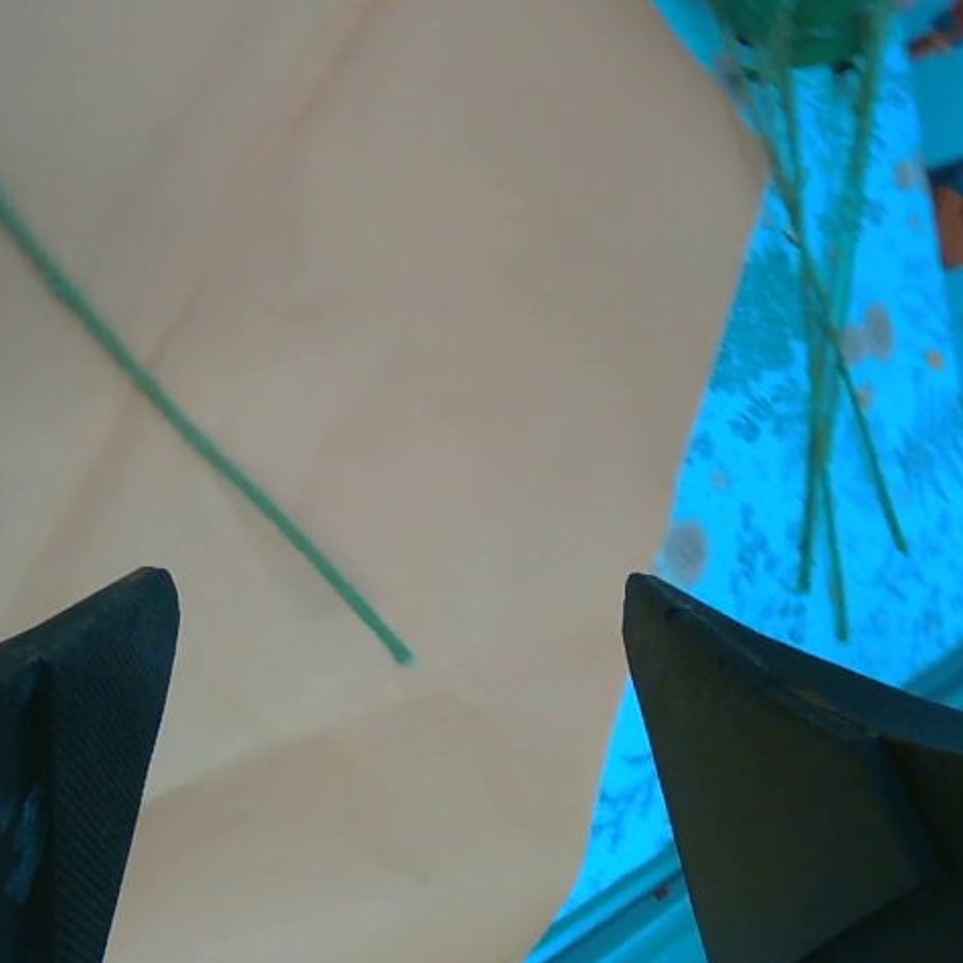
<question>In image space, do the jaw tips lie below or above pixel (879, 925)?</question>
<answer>above</answer>
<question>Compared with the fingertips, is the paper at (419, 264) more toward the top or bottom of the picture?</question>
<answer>top</answer>
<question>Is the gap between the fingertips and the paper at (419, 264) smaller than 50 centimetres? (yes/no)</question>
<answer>yes</answer>
